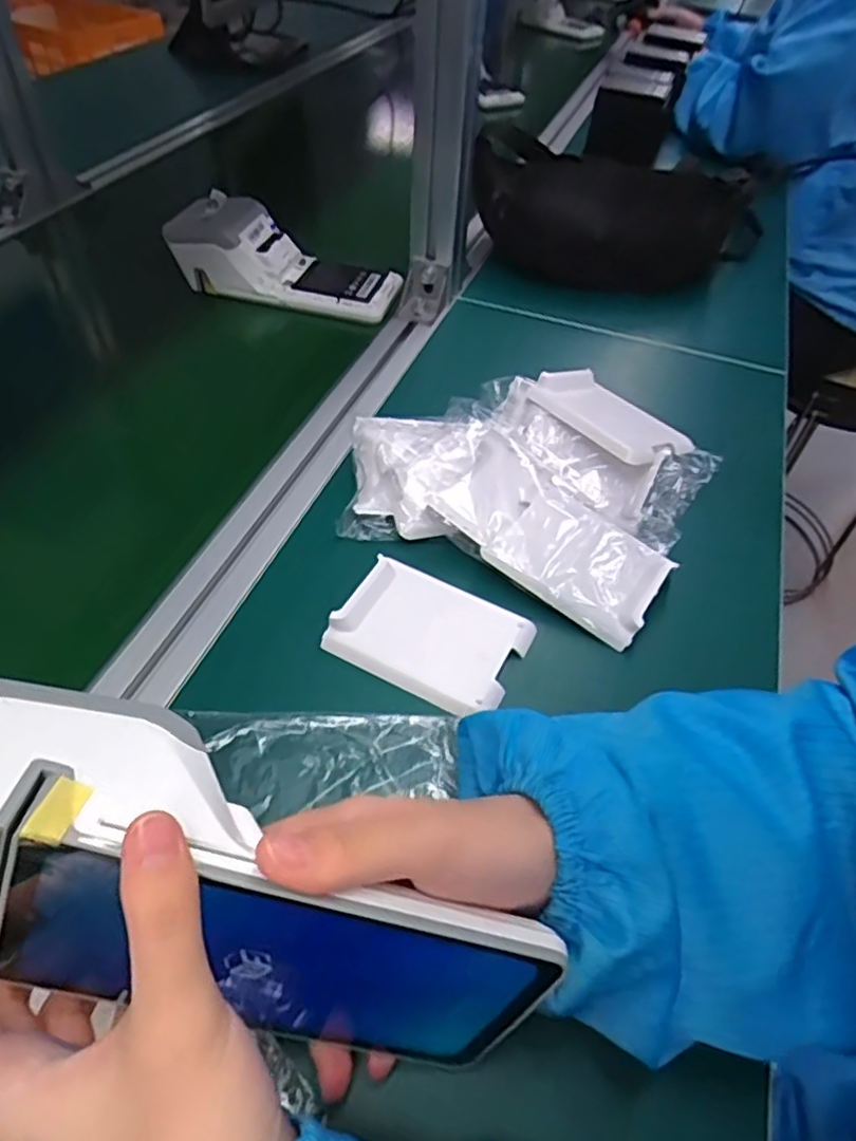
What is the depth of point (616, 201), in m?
0.650
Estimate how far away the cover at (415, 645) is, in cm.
37.7
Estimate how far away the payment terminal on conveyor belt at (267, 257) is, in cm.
61.3
